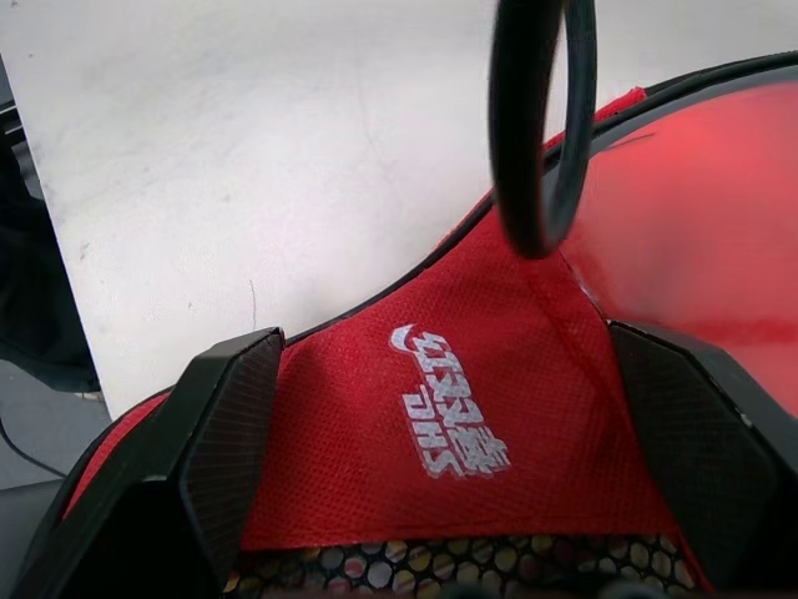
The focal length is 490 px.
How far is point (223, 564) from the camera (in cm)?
6.7
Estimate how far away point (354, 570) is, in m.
0.083
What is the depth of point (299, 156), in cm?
16.4
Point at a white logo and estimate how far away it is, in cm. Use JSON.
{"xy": [453, 437], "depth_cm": 9.0}
